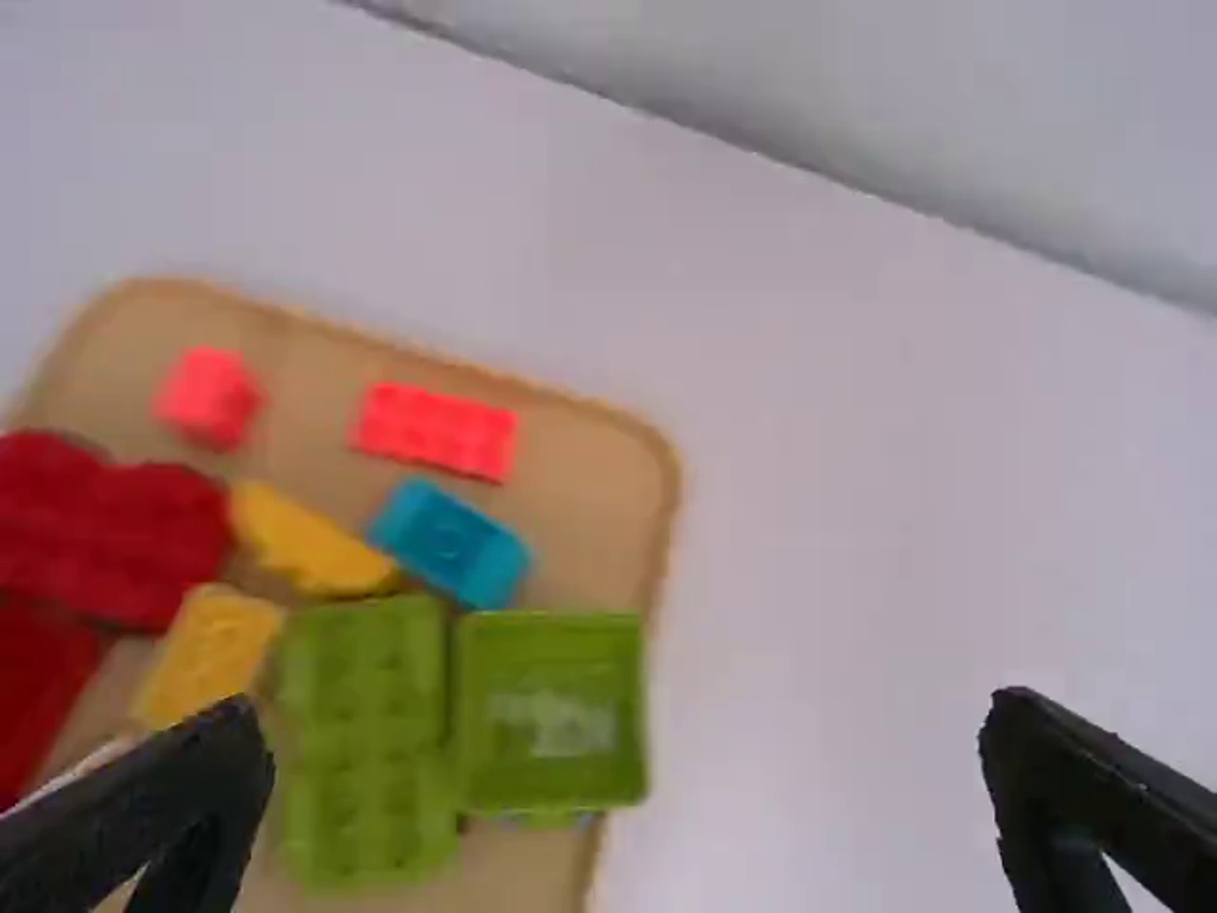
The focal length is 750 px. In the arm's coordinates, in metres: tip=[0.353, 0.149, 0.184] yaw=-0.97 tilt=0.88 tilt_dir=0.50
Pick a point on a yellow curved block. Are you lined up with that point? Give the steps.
Yellow curved block: at (293, 541)
Spot straight below the gripper: (563, 769)
Error right in the picture: about -0.106 m
Error up in the picture: about 0.081 m
Picture right, in the arm's axes = (cos(yaw), sin(yaw)) = (cos(-0.97), sin(-0.97)) = (0.565, -0.825)
Picture up, in the arm's axes = (-sin(yaw), cos(yaw)) = (0.825, 0.565)
Move = error right * picture right + error up * picture up = -0.106 * (0.565, -0.825) + 0.081 * (0.825, 0.565) = (0.007, 0.133) m
New position = tip + move = (0.353, 0.149) + (0.007, 0.133) = (0.360, 0.282) m
Distance to move = sqrt(0.007^2 + 0.133^2) = 0.133 m
Lined up (within 0.02 m)? 0.133 >= 0.02, so no
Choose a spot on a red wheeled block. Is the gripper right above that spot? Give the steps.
Red wheeled block: at (210, 400)
Spot straight below the gripper: (563, 769)
Error right in the picture: about -0.149 m
Error up in the picture: about 0.140 m
Picture right, in the arm's axes = (cos(yaw), sin(yaw)) = (cos(-0.97), sin(-0.97)) = (0.565, -0.825)
Picture up, in the arm's axes = (-sin(yaw), cos(yaw)) = (0.825, 0.565)
Move = error right * picture right + error up * picture up = -0.149 * (0.565, -0.825) + 0.140 * (0.825, 0.565) = (0.031, 0.202) m
New position = tip + move = (0.353, 0.149) + (0.031, 0.202) = (0.384, 0.351) m
Distance to move = sqrt(0.031^2 + 0.202^2) = 0.204 m
Lined up (within 0.02 m)? 0.204 >= 0.02, so no
